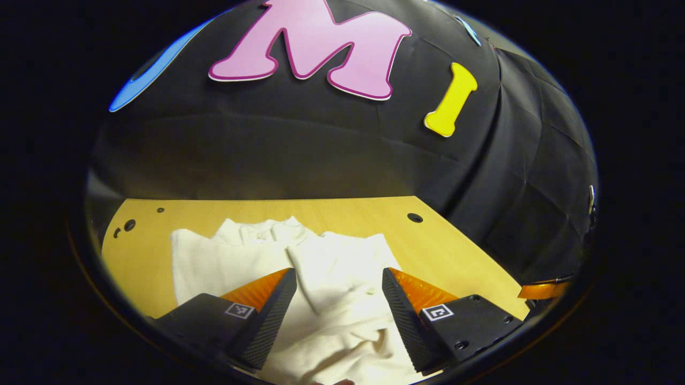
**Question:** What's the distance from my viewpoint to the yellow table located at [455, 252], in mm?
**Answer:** 340 millimetres.

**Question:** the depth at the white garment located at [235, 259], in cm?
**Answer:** 21.1 centimetres.

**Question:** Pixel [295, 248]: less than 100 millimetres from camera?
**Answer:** No.

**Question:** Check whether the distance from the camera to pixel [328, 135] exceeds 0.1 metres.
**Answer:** Yes.

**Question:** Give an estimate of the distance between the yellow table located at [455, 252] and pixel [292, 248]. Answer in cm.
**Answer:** 37.7 centimetres.

